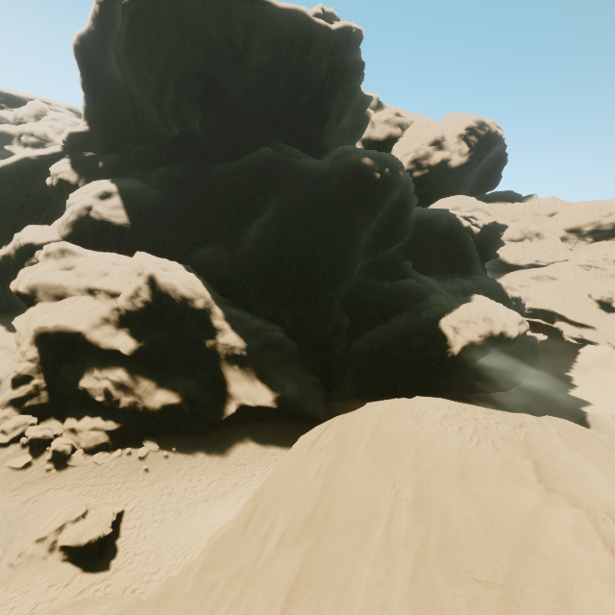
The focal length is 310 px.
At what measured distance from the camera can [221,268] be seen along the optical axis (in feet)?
109

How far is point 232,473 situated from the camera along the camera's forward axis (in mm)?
20625

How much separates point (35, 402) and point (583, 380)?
202 feet

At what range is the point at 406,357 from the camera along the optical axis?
92.5 feet

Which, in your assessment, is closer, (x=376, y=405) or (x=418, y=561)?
(x=418, y=561)

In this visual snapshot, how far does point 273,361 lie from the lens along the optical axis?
2739 cm

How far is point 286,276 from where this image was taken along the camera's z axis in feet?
112

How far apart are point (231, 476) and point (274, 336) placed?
40.2ft

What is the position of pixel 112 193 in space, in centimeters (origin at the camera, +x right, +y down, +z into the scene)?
(-2233, -1307, 3528)

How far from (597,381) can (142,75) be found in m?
72.6

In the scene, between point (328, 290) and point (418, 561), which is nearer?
point (418, 561)

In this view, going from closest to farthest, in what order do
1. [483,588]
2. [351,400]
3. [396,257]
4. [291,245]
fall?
1. [483,588]
2. [351,400]
3. [291,245]
4. [396,257]

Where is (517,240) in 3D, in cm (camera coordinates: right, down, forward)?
(5031, -1600, 7369)

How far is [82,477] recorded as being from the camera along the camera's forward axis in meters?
17.5

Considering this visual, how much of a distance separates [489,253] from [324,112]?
37407mm

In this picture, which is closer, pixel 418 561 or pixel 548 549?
pixel 548 549

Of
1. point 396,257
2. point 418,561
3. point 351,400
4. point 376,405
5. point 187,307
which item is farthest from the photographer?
point 396,257

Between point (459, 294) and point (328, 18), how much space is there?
48063mm

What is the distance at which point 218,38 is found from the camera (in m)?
37.5

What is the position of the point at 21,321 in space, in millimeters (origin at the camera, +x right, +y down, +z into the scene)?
(-20482, 998, 22031)

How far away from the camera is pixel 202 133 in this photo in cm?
4188

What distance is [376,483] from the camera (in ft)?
23.6

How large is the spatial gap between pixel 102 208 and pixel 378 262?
33.3 meters
